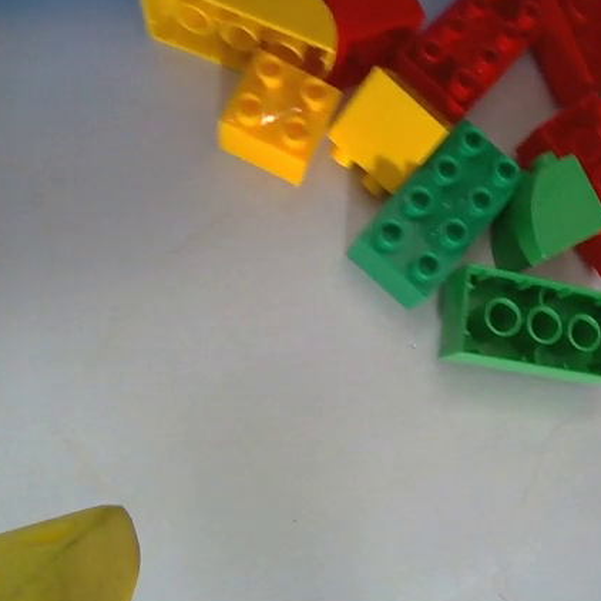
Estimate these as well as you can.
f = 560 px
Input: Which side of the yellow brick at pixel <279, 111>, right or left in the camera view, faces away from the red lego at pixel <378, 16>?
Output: left
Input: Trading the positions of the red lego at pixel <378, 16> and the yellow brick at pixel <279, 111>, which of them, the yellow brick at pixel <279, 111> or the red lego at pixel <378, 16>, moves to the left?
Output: the red lego
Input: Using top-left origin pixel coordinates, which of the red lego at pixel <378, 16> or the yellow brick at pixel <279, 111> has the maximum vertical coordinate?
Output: the yellow brick
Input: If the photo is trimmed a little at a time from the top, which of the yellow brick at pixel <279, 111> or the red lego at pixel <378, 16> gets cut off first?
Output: the red lego
